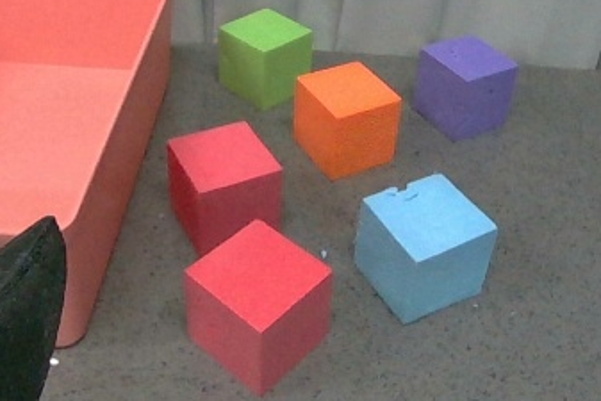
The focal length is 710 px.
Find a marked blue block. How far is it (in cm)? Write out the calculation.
Location: (425, 239)
Opposite edges: (361, 270), (489, 218)
Apparent span = √((489 - 361)² + (270 - 218)²) = 138 px
True span ≈ 8.9 cm
Distance = focal length · true span / apparent span = 710 · 8.9 / 138 = 45.8 cm
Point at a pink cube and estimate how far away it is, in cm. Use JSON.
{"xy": [259, 293], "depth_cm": 37.8}
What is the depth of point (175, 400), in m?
0.388
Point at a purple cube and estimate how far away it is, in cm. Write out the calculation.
Location: (464, 79)
Opposite edges: (459, 140), (470, 35)
Apparent span = √((470 - 459)² + (140 - 35)²) = 106 px
True span ≈ 9.4 cm
Distance = focal length · true span / apparent span = 710 · 9.4 / 106 = 63.0 cm
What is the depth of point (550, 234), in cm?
51.8
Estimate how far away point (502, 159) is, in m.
0.591
